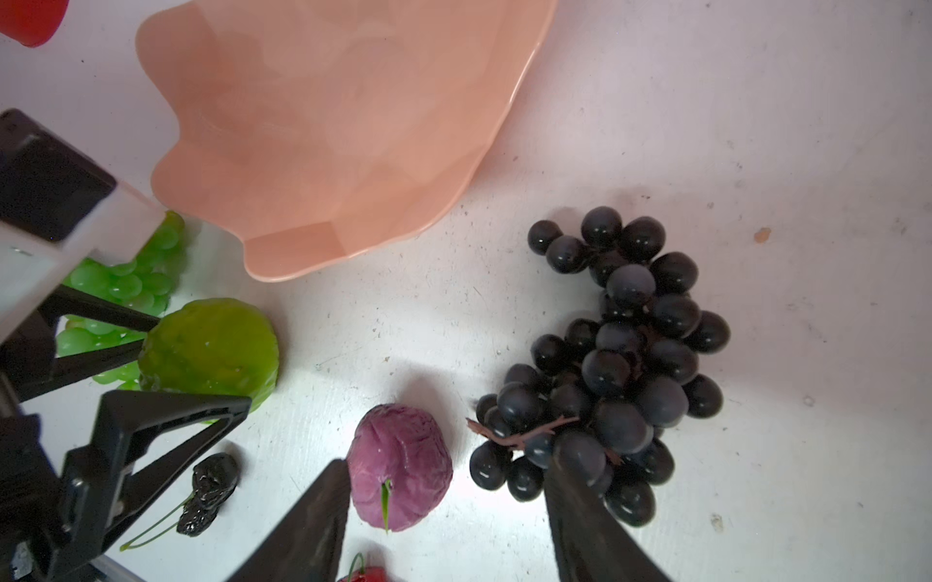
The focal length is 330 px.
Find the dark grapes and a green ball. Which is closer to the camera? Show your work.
Dark grapes: at (620, 363), depth ≈ 12.7 cm
Green ball: at (211, 347), depth ≈ 19.8 cm
Comparison: 12.7 < 19.8
Closer to the camera: dark grapes
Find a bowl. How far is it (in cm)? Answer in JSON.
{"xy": [328, 126], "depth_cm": 23.5}
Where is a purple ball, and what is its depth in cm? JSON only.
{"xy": [403, 473], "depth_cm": 16.1}
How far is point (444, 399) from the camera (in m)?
0.21
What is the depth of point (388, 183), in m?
0.20
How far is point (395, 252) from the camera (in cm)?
22.1
